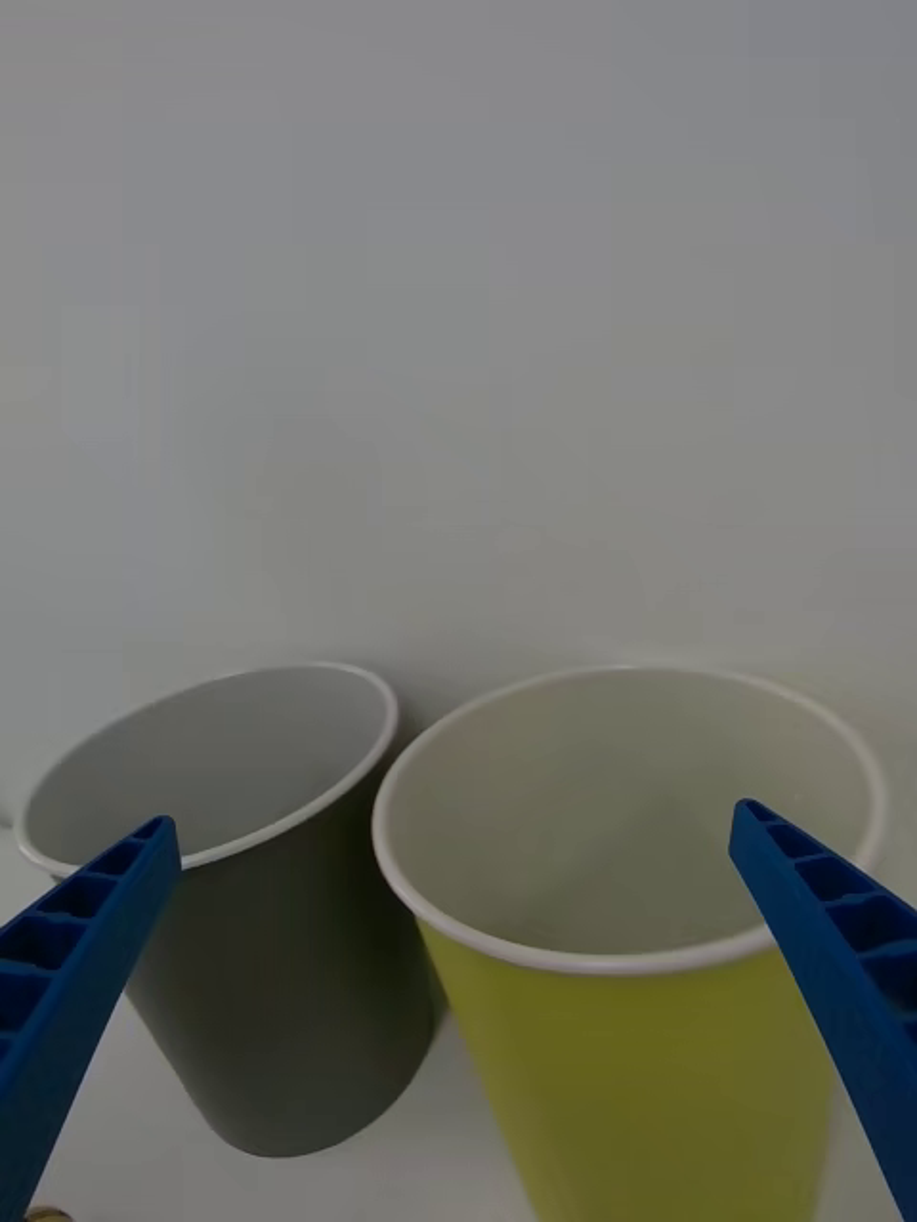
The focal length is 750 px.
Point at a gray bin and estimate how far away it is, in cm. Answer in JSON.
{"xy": [268, 955], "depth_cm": 35.6}
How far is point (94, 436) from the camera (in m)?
0.56
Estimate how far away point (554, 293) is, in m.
0.37
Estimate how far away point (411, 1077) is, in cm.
45.2
